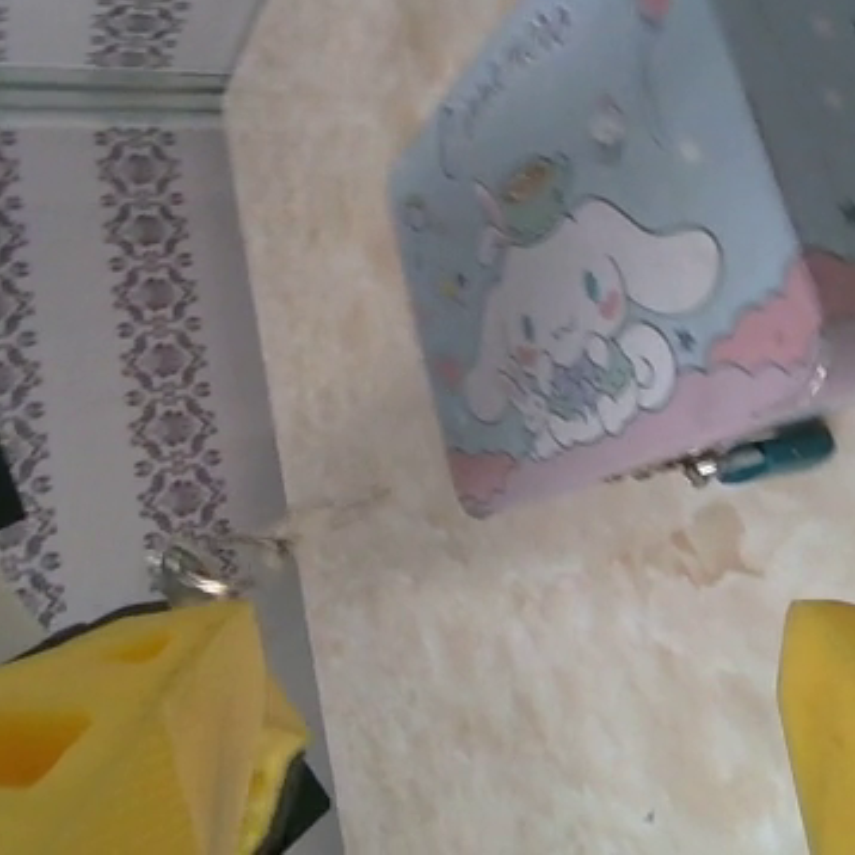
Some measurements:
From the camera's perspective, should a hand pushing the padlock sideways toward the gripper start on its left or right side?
right
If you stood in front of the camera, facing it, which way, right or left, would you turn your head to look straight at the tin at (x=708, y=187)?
left
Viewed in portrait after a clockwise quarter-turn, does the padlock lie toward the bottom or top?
bottom
